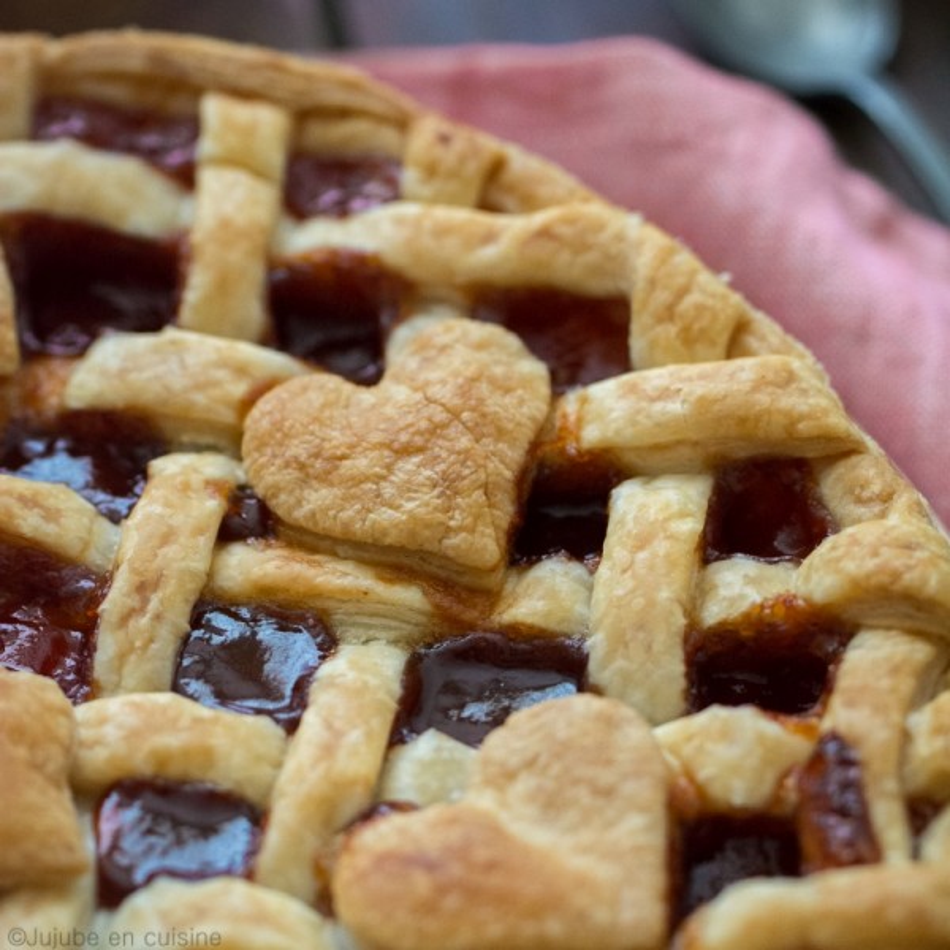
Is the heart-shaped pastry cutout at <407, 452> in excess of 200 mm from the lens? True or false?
True
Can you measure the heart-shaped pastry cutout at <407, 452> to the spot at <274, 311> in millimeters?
55 mm
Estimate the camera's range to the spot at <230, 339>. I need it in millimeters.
388 mm
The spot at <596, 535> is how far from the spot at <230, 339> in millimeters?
76 mm
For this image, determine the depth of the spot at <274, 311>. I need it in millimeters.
399 mm
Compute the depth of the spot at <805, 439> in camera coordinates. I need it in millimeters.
359 mm
